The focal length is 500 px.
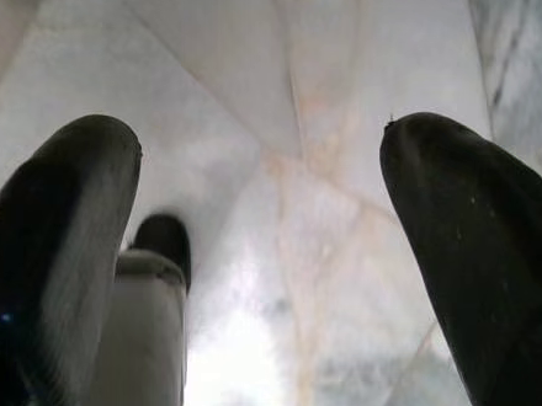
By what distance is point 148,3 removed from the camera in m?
0.61

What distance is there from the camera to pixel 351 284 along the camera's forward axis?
0.67 m

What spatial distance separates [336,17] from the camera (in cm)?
63.0

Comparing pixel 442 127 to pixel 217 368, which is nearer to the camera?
pixel 442 127

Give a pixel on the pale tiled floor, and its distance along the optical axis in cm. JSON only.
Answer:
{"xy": [333, 69], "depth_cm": 63.6}

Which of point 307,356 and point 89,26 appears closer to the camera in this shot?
point 89,26

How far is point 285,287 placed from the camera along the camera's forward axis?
0.65 m

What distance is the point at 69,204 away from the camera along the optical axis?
0.07 metres

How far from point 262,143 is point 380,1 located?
0.23 m

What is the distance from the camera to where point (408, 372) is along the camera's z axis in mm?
687

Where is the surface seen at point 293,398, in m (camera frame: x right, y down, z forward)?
(0.031, 0.264, 0.673)

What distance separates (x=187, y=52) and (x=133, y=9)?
0.275 feet

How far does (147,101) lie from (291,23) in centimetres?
20.6

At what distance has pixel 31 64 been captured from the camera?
1.975ft

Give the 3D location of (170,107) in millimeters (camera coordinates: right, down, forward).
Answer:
(-126, -120, 621)

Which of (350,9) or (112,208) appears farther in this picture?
(350,9)

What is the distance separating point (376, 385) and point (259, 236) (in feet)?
0.87

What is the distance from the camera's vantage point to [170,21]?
61.2 cm
